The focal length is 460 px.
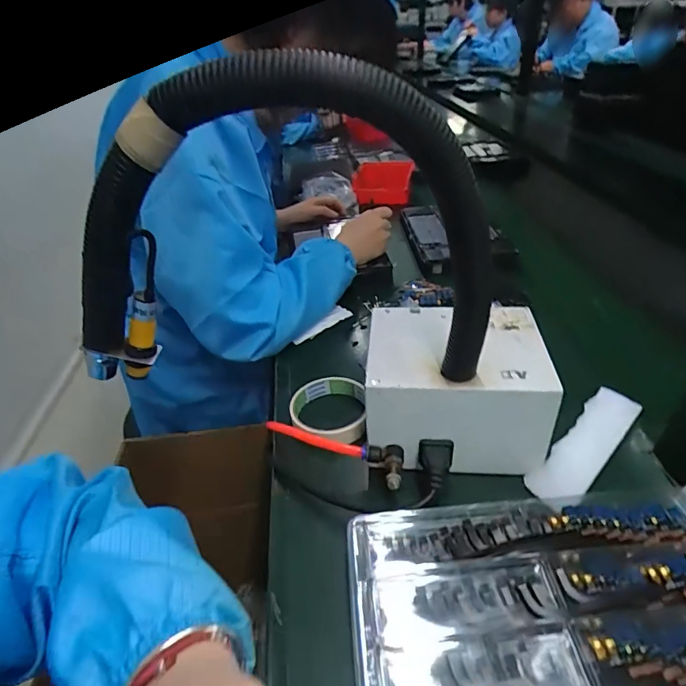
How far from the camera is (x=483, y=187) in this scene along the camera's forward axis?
3.972 feet

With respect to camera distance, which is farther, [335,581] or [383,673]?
[335,581]

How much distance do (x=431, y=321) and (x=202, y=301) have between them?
280 mm

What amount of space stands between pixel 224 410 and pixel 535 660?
0.56 metres

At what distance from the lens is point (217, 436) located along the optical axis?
0.75m

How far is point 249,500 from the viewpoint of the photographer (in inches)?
34.30

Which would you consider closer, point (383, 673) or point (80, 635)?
point (80, 635)

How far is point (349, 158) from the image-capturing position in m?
1.44

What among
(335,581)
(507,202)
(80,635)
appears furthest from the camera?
(507,202)

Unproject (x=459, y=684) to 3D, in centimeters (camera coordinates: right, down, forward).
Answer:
(7.0, 20.6, 27.6)

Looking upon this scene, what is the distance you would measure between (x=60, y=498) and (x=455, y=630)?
27.7 cm

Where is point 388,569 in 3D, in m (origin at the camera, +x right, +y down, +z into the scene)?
(0.033, 0.163, 0.330)

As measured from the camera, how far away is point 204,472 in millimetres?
816

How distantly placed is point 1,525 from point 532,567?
34.3 cm

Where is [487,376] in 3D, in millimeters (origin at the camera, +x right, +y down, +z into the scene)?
(119, 28, 376)

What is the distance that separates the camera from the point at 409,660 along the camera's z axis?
0.947ft

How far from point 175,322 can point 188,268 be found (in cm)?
15.1

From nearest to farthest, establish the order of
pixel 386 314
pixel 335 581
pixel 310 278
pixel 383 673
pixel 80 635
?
1. pixel 80 635
2. pixel 383 673
3. pixel 335 581
4. pixel 386 314
5. pixel 310 278

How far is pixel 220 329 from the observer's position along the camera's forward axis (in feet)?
1.86

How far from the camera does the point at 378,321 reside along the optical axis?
458mm

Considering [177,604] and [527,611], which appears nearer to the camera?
[177,604]

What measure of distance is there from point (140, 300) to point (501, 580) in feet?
1.05

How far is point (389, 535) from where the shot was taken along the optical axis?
360mm
